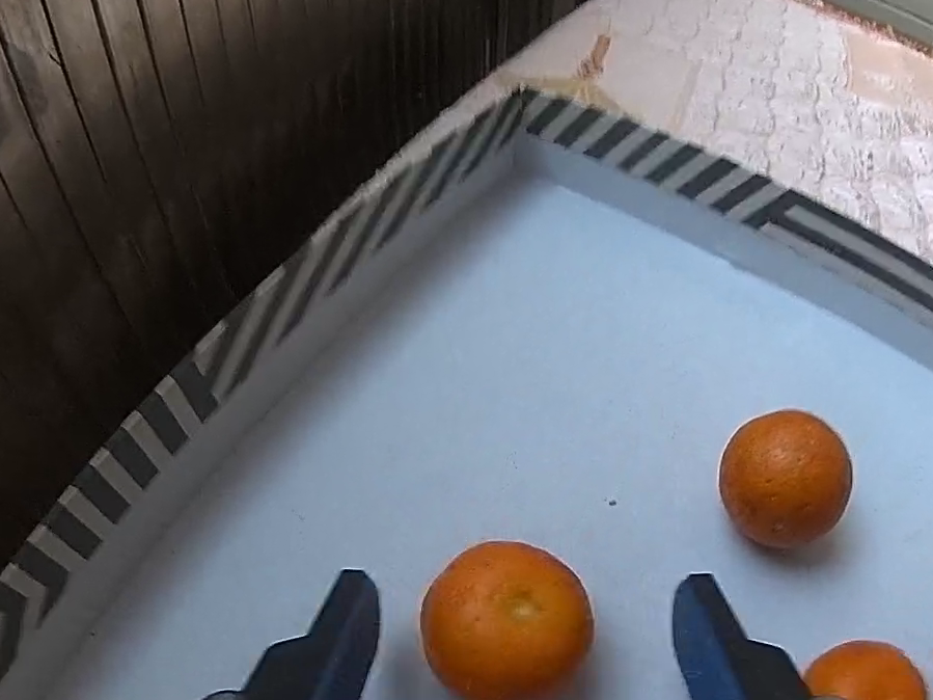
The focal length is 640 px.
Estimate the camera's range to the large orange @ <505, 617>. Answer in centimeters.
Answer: about 11.3 cm
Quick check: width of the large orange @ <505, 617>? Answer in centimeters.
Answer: about 3.1 cm
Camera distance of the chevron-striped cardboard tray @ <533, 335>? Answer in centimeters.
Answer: about 18.3 cm
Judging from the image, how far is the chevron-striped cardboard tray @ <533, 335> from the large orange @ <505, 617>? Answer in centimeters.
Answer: about 9.4 cm
